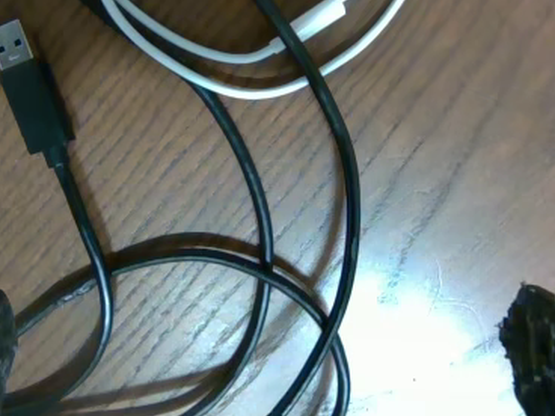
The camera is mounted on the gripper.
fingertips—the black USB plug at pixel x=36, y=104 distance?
It's 10.0 cm.
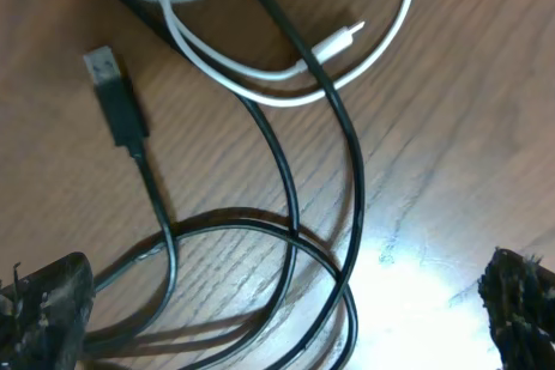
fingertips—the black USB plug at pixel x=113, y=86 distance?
It's 11.1 cm.
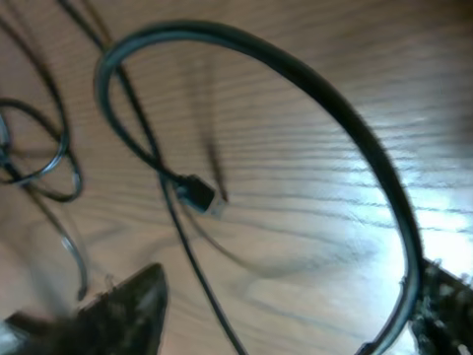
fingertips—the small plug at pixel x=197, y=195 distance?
It's 9.7 cm.
